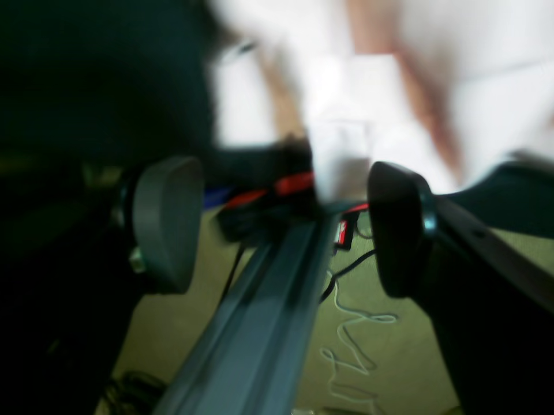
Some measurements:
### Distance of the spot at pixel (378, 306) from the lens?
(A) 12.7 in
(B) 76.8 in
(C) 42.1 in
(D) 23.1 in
C

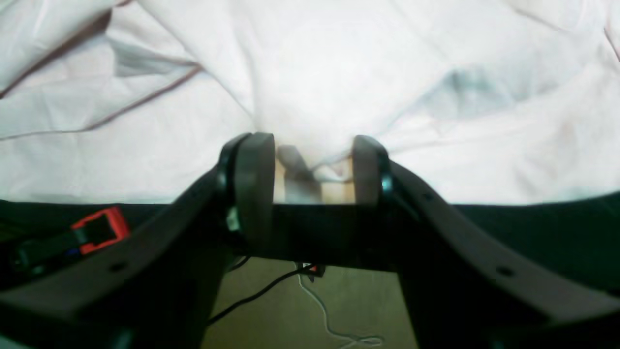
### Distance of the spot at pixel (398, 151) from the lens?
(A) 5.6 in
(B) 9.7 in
A

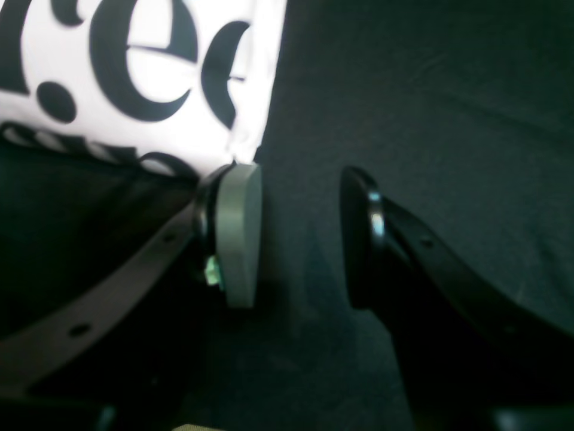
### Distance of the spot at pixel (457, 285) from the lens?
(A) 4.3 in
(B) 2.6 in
B

